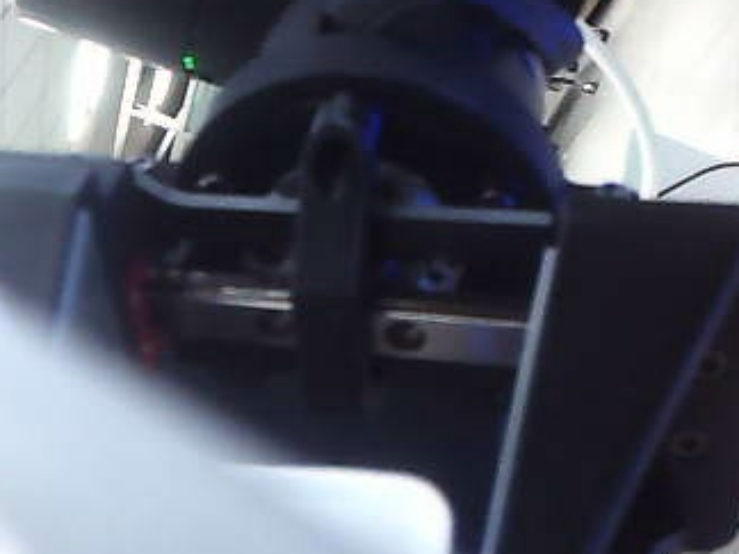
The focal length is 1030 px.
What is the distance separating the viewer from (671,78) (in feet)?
11.41

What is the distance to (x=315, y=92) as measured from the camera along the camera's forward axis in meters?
0.17

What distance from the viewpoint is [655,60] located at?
12.219 feet

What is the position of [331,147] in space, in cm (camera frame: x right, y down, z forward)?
(-0.6, -1.9, 15.2)

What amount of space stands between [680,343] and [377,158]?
0.194ft

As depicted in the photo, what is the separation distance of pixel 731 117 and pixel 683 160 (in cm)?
214.3

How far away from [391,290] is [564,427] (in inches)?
1.72

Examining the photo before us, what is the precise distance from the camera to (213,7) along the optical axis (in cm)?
20.8

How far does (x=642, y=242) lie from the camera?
12.4cm

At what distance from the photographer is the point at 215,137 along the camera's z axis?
172mm

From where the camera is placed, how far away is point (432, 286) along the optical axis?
0.15 metres

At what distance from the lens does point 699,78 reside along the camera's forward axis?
3240 millimetres

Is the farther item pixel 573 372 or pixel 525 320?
pixel 525 320

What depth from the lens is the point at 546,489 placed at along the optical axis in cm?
11.5

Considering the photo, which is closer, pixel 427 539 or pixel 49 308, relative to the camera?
pixel 427 539

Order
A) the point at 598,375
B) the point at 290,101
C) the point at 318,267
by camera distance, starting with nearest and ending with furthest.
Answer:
the point at 598,375, the point at 318,267, the point at 290,101

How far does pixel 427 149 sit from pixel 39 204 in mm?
62

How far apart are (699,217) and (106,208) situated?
0.257 feet

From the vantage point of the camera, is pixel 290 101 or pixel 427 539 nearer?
pixel 427 539

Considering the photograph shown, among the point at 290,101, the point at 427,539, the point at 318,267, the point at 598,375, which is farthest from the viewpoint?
the point at 290,101

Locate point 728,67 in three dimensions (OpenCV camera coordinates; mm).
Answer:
(1025, -604, 3048)

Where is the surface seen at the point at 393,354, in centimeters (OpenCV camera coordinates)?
(0.4, 1.2, 15.6)
